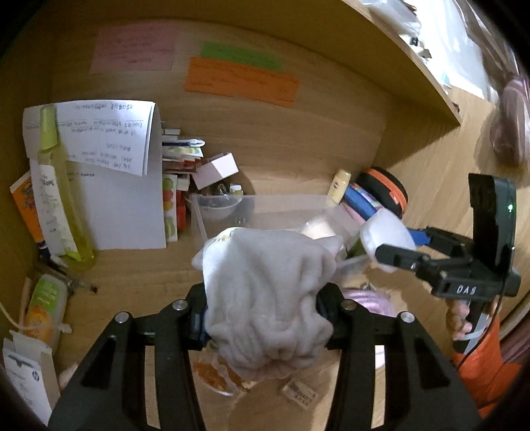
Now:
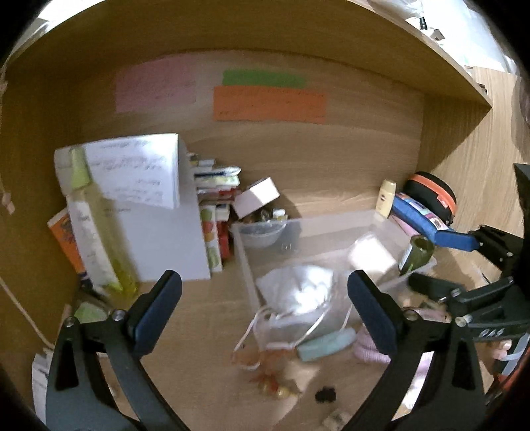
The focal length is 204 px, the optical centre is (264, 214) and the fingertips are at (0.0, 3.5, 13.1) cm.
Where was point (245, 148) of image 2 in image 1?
[211, 121]
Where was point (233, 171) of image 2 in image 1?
[197, 143]
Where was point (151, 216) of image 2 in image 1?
[115, 183]
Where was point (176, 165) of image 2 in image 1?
[149, 132]
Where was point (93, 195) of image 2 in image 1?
[59, 158]
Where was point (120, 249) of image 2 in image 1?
[81, 216]
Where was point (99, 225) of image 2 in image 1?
[62, 190]
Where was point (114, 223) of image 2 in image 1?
[77, 189]
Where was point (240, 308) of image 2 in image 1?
[194, 278]
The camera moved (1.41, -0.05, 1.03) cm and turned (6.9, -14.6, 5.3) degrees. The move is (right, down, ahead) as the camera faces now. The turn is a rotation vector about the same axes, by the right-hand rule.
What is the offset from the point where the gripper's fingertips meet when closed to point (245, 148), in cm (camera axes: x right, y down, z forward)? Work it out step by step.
Same point in image 1: (211, 121)
Lens distortion: too large to triangulate
Depth by eye ≈ 34.5 cm
Right of the camera ≈ -3.4 cm
Down from the camera ≈ -11.7 cm
From the fingertips = (right, down, depth) - fingertips = (-3.4, -11.7, 34.5) - (0.0, 3.5, 13.1) = (-3.4, -15.2, 21.4) cm
Between the fingers? no
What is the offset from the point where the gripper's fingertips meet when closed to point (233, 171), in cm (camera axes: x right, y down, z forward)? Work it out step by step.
Same point in image 1: (197, 143)
Lens distortion: too large to triangulate
Depth by eye ≈ 28.5 cm
Right of the camera ≈ -4.5 cm
Down from the camera ≈ -6.1 cm
From the fingertips = (right, down, depth) - fingertips = (-4.5, -6.1, 28.5) - (0.0, 3.5, 13.1) = (-4.5, -9.6, 15.4) cm
Between the fingers? no
